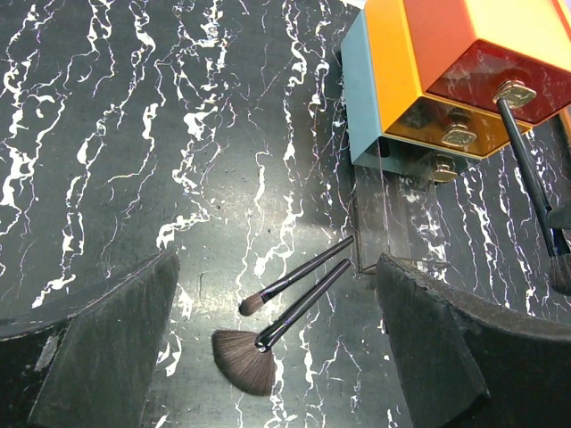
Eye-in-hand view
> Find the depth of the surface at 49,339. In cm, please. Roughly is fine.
I'd say 7 cm.
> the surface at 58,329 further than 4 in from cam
no
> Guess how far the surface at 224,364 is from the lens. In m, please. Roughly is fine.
Depth: 0.33 m.
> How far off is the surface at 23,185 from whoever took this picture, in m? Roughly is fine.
It's 0.34 m away.
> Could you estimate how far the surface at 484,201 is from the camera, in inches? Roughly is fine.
It's roughly 22 in from the lens.
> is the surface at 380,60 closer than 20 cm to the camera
no
